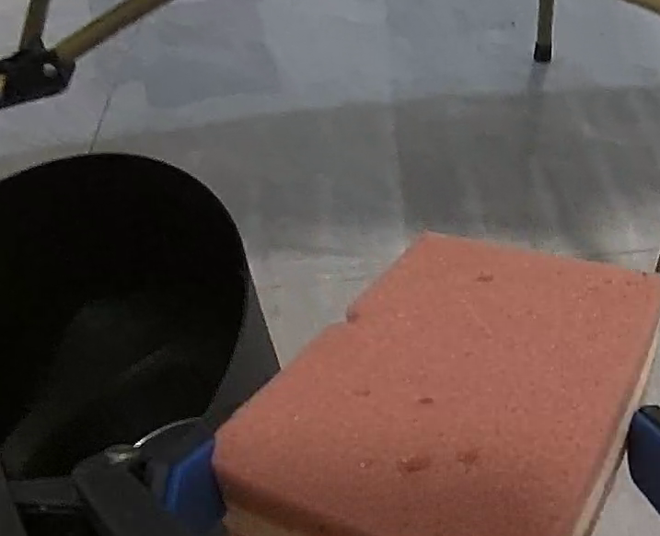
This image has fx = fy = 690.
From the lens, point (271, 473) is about 0.110 meters away.
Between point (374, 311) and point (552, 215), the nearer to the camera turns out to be point (374, 311).
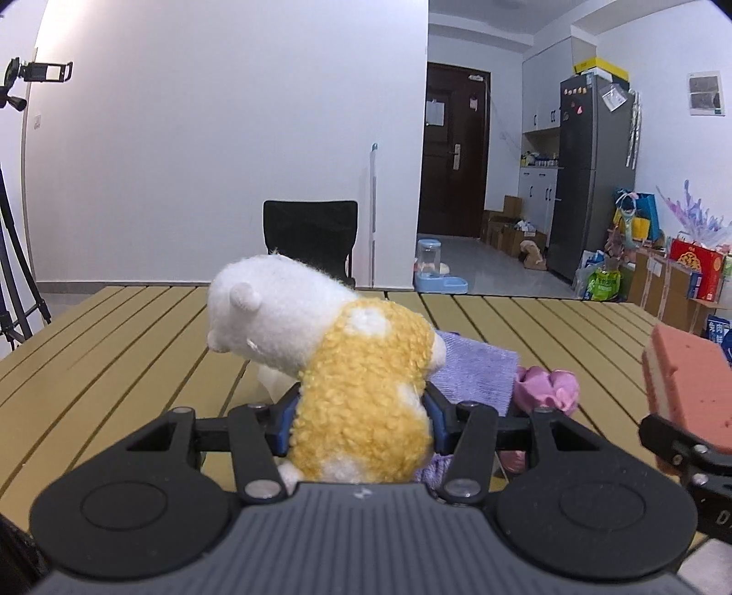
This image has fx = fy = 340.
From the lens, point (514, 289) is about 2.355 meters away.
